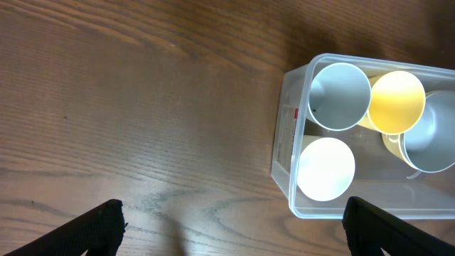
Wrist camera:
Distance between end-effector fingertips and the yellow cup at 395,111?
30.0 cm

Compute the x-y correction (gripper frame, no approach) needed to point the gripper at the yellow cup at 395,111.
21.5 cm right, 3.8 cm down

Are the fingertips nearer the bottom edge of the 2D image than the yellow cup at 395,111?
yes

